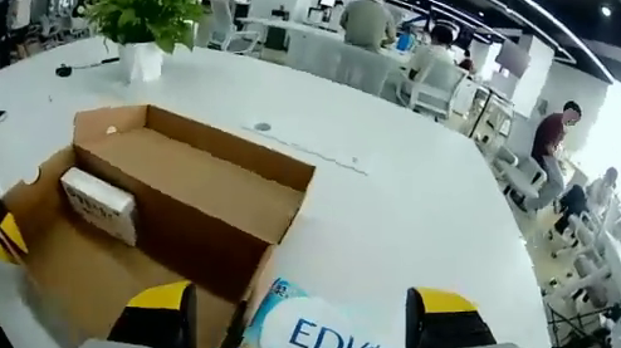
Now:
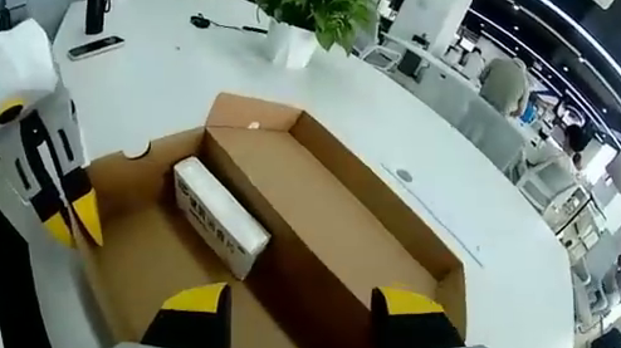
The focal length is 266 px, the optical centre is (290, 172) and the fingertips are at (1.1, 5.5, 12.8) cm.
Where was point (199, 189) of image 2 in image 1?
[78, 185]
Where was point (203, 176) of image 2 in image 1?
[81, 176]
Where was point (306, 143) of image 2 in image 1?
[160, 130]
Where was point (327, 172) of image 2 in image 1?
[184, 145]
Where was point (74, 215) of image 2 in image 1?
[4, 235]
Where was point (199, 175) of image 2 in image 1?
[76, 176]
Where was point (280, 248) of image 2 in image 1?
[147, 202]
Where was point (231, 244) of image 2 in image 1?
[110, 214]
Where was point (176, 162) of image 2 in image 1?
[61, 175]
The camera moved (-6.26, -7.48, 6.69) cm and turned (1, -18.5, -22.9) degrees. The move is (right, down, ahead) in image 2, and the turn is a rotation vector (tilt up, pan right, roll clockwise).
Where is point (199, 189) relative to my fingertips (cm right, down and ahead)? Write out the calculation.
Same point in image 1: (78, 185)
Lens distortion: too large to triangulate
Estimated depth ≈ 23.7 cm
Right of the camera ≈ -8.5 cm
Down from the camera ≈ 1.6 cm
Offset = (right, down, depth) − fingertips = (-8.5, 1.6, 23.7) − (1.1, 5.5, 12.8) = (-9.6, -3.9, 10.9) cm
Between the fingers? no
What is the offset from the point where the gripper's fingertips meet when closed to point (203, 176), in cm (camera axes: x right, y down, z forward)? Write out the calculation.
Same point in image 1: (81, 176)
Lens distortion: too large to triangulate
Estimated depth ≈ 24.8 cm
Right of the camera ≈ -8.5 cm
Down from the camera ≈ 0.4 cm
Offset = (right, down, depth) − fingertips = (-8.5, 0.4, 24.8) − (1.1, 5.5, 12.8) = (-9.6, -5.1, 12.0) cm
Between the fingers? no
